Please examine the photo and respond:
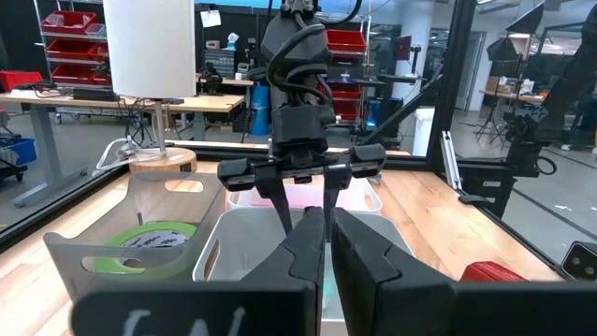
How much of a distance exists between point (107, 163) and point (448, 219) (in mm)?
689

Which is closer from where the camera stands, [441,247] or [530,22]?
[441,247]

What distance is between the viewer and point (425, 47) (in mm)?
3796

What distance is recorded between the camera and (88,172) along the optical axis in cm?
285.9

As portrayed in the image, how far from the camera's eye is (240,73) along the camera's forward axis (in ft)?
15.059

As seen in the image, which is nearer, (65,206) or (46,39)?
(65,206)

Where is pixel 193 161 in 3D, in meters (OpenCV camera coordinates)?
(-0.237, -0.015, 0.685)

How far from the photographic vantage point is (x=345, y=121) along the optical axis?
452.9 cm

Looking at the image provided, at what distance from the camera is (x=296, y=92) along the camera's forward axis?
32.2cm

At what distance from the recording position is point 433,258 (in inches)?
16.31

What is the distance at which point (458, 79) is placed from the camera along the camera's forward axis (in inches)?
27.74

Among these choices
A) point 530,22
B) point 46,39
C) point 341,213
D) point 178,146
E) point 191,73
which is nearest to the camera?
point 341,213

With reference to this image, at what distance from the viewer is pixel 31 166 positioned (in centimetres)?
298.4

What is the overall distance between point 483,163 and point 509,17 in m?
4.663

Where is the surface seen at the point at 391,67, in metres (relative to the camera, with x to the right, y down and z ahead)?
(1.141, -1.228, 3.706)

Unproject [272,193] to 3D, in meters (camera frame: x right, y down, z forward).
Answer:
(-0.027, 0.026, 0.316)

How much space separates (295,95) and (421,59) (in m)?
3.860

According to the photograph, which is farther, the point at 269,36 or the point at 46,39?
the point at 46,39

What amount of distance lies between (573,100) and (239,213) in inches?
29.58

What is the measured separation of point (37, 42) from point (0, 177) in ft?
9.557

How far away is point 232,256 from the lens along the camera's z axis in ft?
1.172

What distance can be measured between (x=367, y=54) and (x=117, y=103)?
11.371 feet

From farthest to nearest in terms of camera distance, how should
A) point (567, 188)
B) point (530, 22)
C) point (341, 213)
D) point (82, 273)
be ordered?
point (530, 22), point (567, 188), point (82, 273), point (341, 213)
